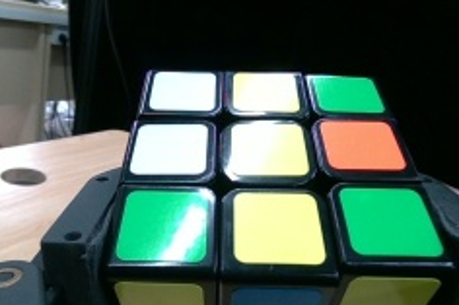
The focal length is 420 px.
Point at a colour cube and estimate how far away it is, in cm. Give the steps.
Location: (281, 269)
Edge pixels: (111, 223), (442, 239)
Size in pixels = √((442 − 111)² + (239 − 223)²) = 331 px
True size ≈ 6.3 cm
Distance from the camera = focal length × true size ÷ size in pixels = 420 × 6.3 ÷ 331 = 8.0 cm
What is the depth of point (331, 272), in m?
0.075
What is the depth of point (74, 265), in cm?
7.2
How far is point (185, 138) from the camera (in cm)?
9.8
